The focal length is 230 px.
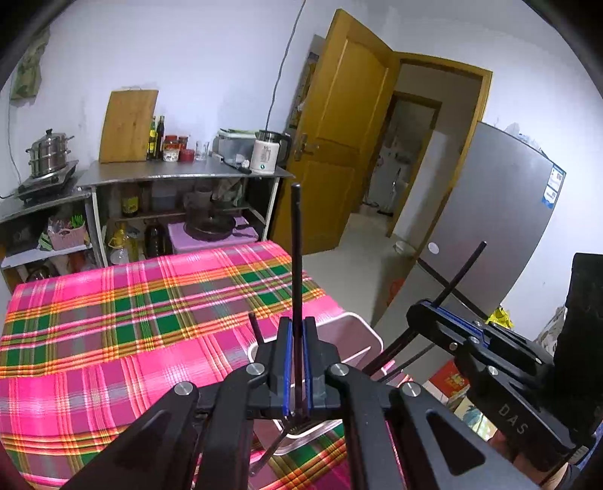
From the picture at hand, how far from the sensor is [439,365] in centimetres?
103.8

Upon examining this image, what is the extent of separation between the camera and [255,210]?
5.133 feet

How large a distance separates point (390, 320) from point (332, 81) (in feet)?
5.034

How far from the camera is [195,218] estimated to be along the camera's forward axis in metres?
1.301

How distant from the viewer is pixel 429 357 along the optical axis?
1.086 metres

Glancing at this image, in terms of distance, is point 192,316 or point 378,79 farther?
point 378,79

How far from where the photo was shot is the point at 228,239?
1.319 meters

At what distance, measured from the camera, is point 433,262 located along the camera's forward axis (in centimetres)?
99.9

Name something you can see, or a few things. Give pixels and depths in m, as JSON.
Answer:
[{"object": "pink basket", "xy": [358, 332], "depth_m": 0.279}]

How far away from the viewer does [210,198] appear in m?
1.421

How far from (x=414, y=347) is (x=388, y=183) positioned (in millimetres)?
3250

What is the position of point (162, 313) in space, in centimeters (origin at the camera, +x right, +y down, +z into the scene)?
(-24.2, 8.8, 35.3)

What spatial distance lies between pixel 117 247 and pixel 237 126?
43.30 inches

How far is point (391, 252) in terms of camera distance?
2.624 m

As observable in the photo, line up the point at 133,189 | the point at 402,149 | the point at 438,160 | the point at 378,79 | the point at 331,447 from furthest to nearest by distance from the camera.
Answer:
the point at 402,149 → the point at 438,160 → the point at 378,79 → the point at 133,189 → the point at 331,447

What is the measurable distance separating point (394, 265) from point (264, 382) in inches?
98.81

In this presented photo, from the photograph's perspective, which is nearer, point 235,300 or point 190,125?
point 235,300

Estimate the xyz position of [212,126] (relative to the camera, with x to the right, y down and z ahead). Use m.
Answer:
(-0.566, -0.899, 1.244)
